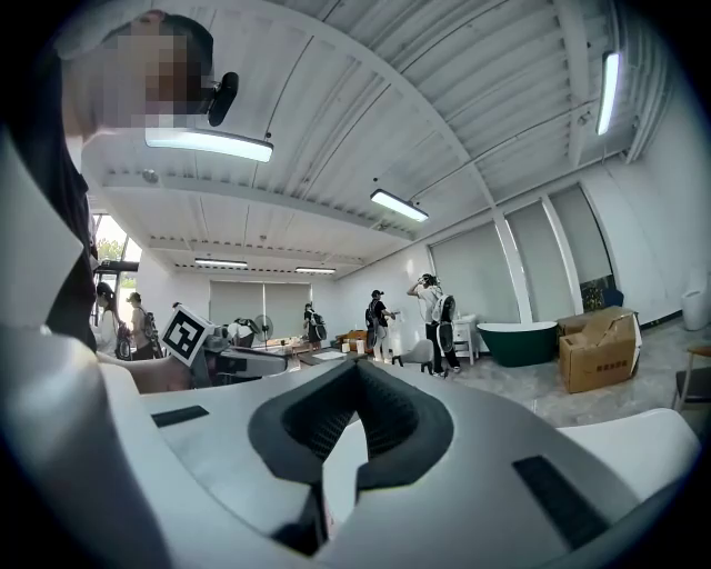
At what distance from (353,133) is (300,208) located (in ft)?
4.116

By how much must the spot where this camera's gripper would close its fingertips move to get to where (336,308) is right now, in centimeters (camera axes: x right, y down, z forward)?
(-76.1, 101.8, 617.1)

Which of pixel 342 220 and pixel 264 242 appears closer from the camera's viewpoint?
pixel 342 220

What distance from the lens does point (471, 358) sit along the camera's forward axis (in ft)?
7.821

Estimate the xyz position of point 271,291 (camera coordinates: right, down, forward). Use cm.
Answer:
(-281.7, 38.6, 524.1)

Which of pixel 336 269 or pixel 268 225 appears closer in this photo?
pixel 268 225

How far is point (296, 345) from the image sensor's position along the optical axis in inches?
204.71

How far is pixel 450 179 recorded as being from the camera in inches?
83.56

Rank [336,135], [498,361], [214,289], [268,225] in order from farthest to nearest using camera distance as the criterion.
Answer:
[214,289]
[268,225]
[498,361]
[336,135]

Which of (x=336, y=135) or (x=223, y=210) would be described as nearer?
(x=336, y=135)

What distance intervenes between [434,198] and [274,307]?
209.86 inches

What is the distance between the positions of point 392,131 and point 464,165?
98.0 cm

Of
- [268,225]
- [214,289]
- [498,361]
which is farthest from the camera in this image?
[214,289]

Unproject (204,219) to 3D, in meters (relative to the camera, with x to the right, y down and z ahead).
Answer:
(-2.580, -1.034, 2.201)

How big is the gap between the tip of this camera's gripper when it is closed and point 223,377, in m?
0.218

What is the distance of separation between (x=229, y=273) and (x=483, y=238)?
22.783 feet

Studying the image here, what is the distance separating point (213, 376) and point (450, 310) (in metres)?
2.847

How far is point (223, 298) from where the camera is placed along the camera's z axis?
178.92 inches

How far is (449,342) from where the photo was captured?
236.4 cm

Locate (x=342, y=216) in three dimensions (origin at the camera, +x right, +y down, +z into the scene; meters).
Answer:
(-0.229, -1.075, 2.715)

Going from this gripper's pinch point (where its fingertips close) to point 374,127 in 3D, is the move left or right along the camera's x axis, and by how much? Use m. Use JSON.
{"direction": "right", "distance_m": 0.194}

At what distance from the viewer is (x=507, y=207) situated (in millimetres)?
2353

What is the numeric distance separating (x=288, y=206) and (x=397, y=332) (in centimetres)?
356.6

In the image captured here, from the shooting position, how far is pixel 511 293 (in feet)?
7.859

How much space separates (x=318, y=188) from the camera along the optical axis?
7.048ft

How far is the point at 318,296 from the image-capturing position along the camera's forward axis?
530.8 cm

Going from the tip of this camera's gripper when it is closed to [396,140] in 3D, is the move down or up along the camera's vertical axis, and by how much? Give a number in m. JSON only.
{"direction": "up", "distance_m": 1.591}
